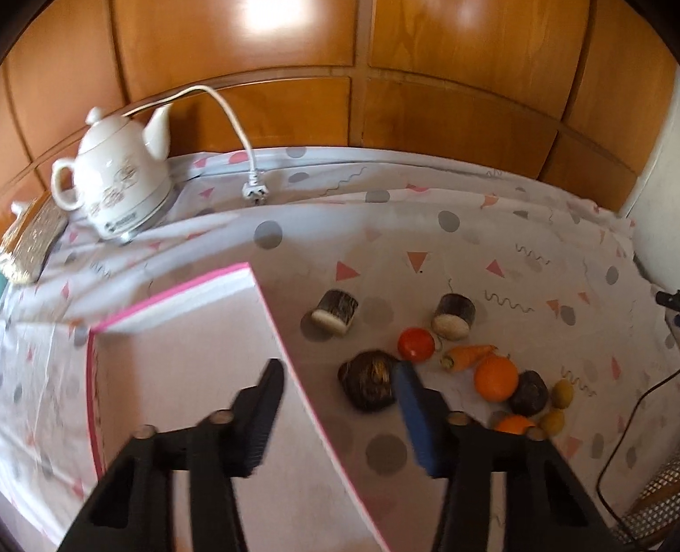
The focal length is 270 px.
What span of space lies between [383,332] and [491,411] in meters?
0.119

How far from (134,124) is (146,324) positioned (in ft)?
0.898

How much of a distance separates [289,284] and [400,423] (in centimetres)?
15.6

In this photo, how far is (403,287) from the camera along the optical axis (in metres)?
0.261

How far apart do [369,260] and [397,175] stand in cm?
16.4

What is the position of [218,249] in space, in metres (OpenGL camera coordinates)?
(-0.129, 0.029, -0.267)

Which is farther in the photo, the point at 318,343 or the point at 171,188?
the point at 171,188

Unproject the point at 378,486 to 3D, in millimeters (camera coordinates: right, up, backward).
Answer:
(27, -144, -144)

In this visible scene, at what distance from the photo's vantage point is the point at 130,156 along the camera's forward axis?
243 mm

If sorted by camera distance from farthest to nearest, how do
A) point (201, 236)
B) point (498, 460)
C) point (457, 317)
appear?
point (201, 236)
point (457, 317)
point (498, 460)

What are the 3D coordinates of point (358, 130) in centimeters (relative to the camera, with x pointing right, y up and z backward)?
(2.9, 22.9, -38.2)

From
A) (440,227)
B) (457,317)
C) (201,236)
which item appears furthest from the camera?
(440,227)

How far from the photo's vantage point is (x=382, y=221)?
30.9 cm

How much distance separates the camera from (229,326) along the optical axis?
21.8cm

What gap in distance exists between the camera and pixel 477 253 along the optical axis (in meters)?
0.302

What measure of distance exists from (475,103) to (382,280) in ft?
1.100

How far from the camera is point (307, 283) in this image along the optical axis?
254mm

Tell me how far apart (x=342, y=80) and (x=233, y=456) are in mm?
419

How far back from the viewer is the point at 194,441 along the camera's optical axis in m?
0.057

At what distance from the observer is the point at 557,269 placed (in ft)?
0.979

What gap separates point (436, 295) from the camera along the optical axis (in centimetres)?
25.8

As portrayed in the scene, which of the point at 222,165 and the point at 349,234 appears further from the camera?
the point at 222,165

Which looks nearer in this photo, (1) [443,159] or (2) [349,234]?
(2) [349,234]
